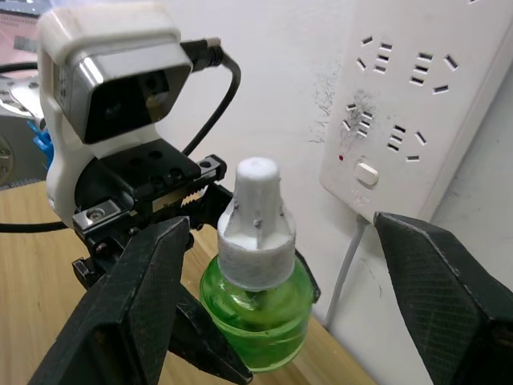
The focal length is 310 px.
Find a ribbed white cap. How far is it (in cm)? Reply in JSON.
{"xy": [255, 226], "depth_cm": 11.1}
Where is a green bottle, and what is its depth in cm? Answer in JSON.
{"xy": [255, 288], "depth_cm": 11.9}
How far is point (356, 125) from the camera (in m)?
0.24
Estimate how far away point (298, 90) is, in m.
0.32
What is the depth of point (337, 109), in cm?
25.4
